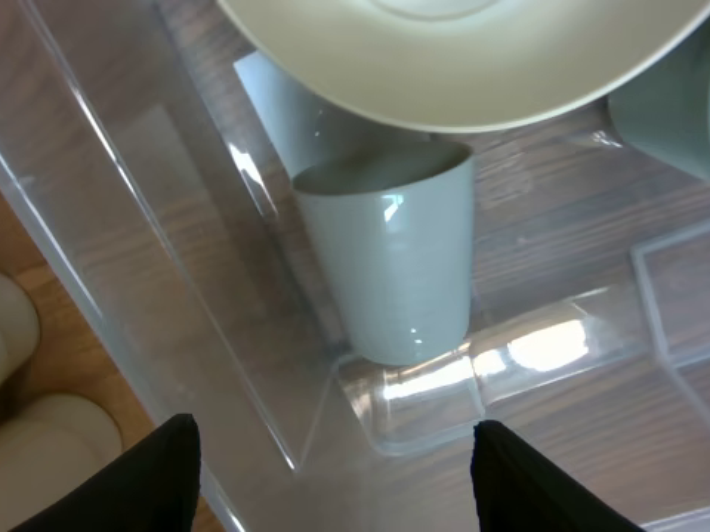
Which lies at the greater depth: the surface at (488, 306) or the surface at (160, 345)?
the surface at (488, 306)
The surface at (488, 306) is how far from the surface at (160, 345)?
~179 millimeters
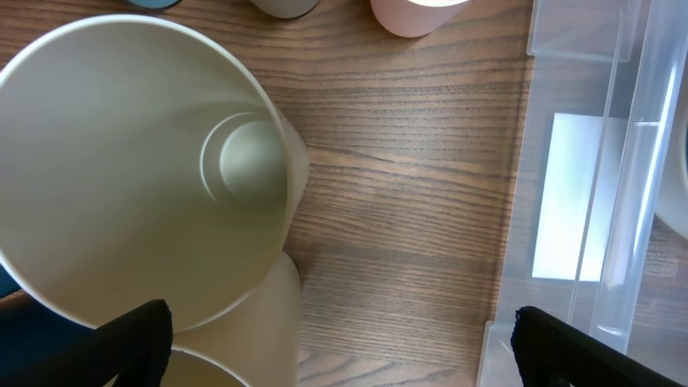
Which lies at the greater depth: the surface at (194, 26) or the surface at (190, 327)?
the surface at (194, 26)
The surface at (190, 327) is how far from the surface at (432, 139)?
~208 millimeters
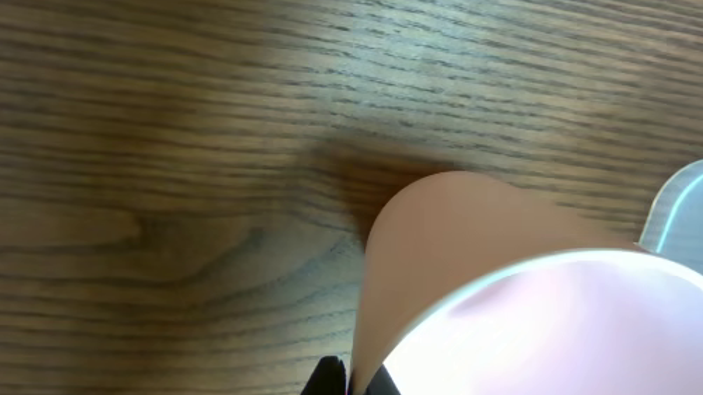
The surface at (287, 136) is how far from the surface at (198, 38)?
~38 millimeters
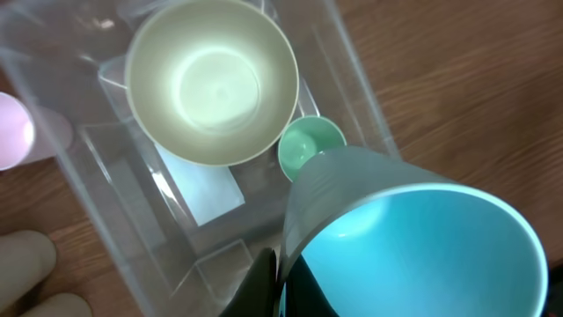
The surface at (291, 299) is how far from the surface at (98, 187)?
~265 millimeters
